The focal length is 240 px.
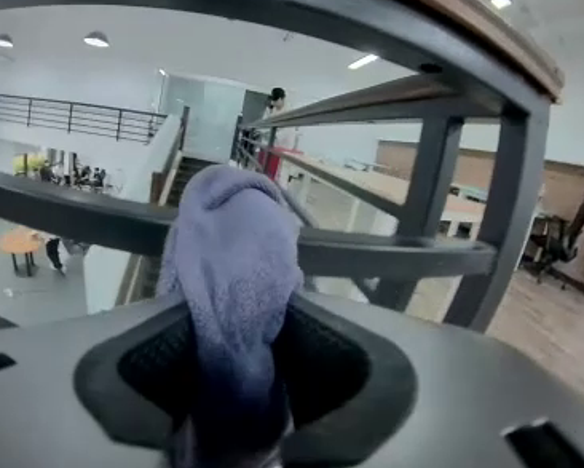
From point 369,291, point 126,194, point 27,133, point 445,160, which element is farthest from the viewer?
point 27,133

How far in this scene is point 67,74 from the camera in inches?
148.54

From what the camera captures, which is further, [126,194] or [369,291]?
[126,194]

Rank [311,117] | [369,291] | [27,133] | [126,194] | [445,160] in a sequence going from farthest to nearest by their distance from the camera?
[27,133] > [126,194] > [311,117] > [369,291] > [445,160]

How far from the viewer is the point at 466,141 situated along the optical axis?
3.93 meters

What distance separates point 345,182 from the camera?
64.0 cm

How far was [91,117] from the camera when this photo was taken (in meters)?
4.52

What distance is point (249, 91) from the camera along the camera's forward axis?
22.837 ft

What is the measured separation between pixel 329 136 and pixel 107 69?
6.46 meters

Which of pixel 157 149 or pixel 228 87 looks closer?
pixel 157 149

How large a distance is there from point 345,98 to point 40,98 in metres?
8.26

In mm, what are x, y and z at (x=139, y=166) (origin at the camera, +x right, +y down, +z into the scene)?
(-2312, -938, 3098)

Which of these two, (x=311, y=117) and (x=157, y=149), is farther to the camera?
(x=157, y=149)

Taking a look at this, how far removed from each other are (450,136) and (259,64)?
20.839 ft

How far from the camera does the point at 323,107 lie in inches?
29.74

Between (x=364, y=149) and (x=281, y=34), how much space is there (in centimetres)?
397.9

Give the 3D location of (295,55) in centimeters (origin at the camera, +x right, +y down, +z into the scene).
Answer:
(27.6, -454.5, 515.5)

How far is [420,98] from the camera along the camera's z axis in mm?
375

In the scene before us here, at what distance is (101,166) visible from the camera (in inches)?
344.14

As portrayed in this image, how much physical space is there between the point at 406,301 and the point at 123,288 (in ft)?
12.37

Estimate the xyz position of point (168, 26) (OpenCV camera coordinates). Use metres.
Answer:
(-2.905, -4.977, 3.923)

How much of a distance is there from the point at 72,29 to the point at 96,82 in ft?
5.42

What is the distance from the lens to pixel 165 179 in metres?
4.43
